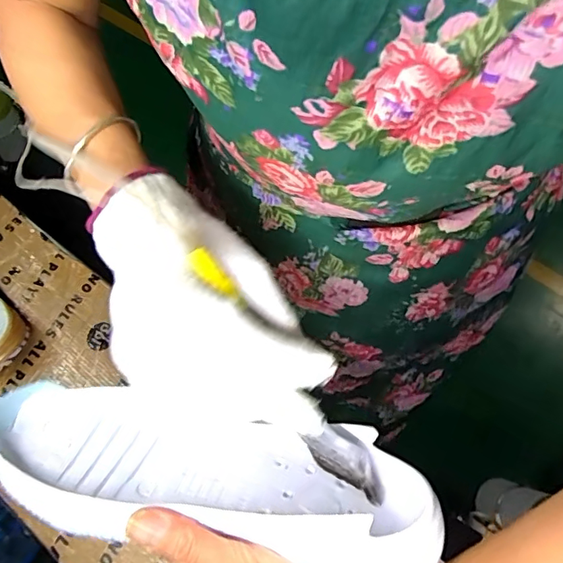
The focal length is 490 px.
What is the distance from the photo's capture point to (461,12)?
152mm

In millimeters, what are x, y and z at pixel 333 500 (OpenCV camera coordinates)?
(27, 116, 277)

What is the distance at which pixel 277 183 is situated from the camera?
261 mm

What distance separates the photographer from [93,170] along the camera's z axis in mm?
289

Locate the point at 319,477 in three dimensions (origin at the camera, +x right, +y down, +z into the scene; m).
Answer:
(0.021, 0.110, 0.291)

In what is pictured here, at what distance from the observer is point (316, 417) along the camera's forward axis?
25.0 centimetres

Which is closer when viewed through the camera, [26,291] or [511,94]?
[511,94]

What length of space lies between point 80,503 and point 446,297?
0.972ft

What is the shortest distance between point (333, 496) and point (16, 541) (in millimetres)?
637

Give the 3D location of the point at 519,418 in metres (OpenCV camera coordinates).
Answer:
(0.632, 0.359, 1.397)

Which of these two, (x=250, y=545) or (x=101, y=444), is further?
(x=101, y=444)

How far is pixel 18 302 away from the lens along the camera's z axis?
584 millimetres

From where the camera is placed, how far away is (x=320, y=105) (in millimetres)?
176

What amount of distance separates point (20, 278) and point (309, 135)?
53.3 cm

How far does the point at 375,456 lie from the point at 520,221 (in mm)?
200

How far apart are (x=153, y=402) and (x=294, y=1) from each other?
250 mm

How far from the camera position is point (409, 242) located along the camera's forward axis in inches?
13.18

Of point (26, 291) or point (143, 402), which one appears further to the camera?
point (26, 291)

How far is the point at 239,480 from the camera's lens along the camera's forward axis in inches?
11.04

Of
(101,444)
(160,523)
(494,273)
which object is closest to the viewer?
(160,523)

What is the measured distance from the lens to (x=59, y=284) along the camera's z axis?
59.6 centimetres

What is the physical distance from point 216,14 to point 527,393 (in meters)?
1.490

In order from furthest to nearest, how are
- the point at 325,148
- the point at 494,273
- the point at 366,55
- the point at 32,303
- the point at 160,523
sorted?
the point at 32,303 → the point at 494,273 → the point at 160,523 → the point at 325,148 → the point at 366,55
